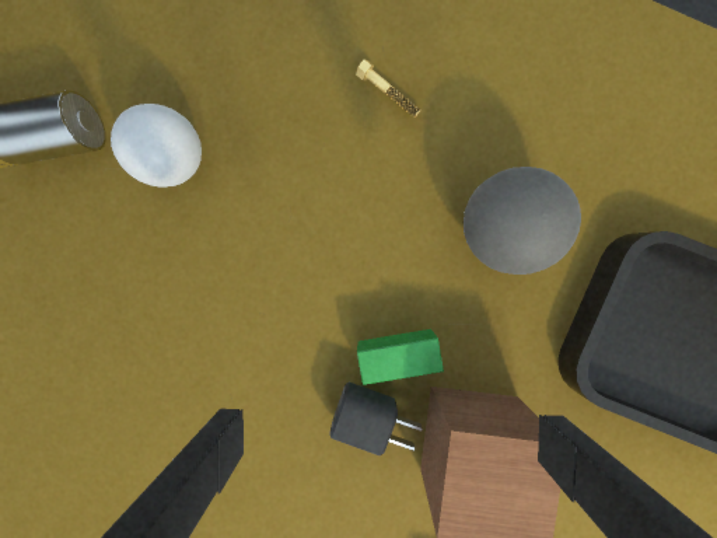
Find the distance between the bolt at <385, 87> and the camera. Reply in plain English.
The range from the camera to the bolt at <385, 87> is 20.6 cm.
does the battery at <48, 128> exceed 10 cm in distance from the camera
Yes
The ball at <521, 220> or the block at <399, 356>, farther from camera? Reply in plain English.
Between the ball at <521, 220> and the block at <399, 356>, the more distant from the lens is the block.
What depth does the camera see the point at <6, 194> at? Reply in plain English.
The point at <6, 194> appears at a camera distance of 22.4 cm.
